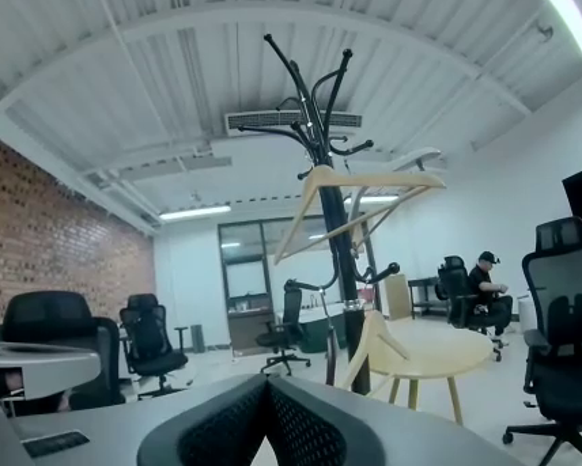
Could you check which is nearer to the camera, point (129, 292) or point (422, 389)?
Out of point (129, 292) and point (422, 389), closest to the camera is point (422, 389).
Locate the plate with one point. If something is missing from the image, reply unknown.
unknown
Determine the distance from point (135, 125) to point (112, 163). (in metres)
The distance of point (135, 125) from point (112, 163) is about 0.71m.
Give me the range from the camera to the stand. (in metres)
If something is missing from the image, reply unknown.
The stand has a depth from the camera of 0.56m.
